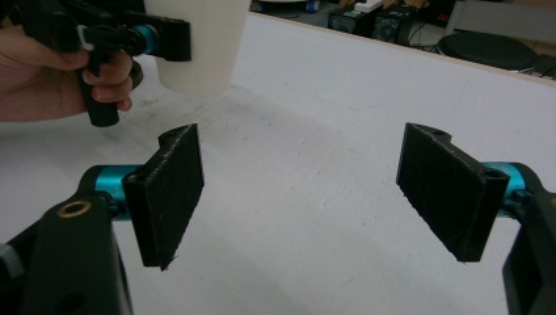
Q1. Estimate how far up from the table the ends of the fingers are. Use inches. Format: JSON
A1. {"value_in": 3.6}

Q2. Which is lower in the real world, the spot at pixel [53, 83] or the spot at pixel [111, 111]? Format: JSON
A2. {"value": "spot at pixel [111, 111]"}

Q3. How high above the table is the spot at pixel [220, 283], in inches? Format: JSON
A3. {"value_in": 0.0}

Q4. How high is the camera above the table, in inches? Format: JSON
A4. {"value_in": 6.7}

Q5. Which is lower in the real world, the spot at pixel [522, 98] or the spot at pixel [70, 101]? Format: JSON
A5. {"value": "spot at pixel [522, 98]"}

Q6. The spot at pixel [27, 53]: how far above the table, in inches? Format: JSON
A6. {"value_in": 3.8}

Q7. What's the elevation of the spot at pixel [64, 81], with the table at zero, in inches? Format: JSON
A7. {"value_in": 2.5}

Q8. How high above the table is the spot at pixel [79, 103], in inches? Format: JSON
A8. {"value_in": 1.7}

